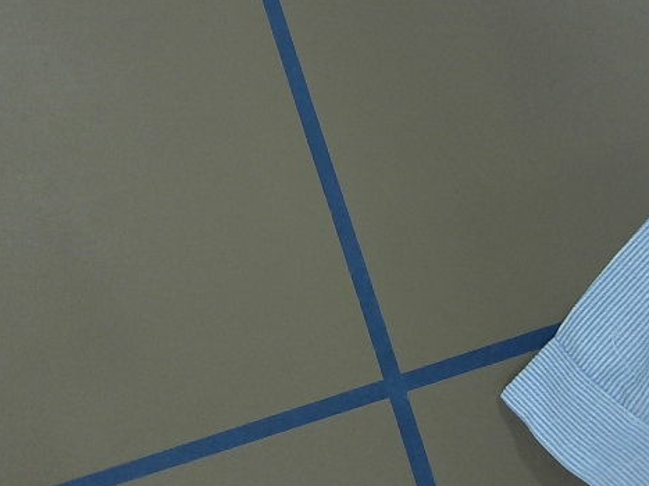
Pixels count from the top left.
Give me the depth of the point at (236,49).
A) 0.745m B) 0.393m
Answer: B) 0.393m
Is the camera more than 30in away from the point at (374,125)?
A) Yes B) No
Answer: B) No
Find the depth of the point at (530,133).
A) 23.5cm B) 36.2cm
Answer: B) 36.2cm
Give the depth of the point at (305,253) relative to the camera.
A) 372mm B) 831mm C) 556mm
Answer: A) 372mm
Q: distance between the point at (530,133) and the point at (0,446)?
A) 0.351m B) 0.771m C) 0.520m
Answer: A) 0.351m
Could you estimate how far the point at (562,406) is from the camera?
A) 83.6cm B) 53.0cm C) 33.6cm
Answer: C) 33.6cm
